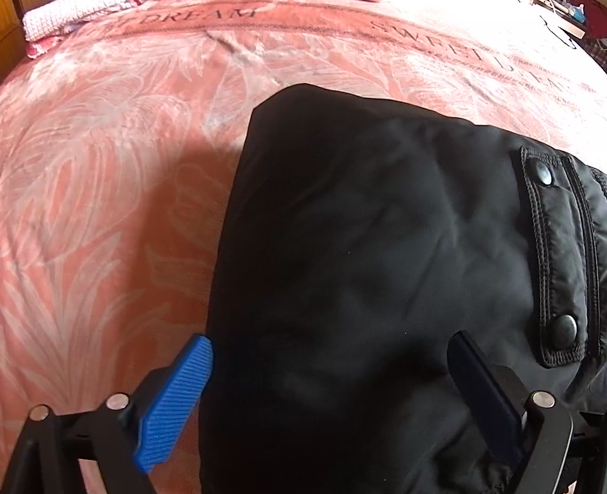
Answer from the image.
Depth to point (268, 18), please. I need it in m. roughly 0.374 meters
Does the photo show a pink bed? yes
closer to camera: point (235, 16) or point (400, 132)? point (400, 132)
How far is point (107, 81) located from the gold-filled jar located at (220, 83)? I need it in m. There isn't a gold-filled jar in this view.
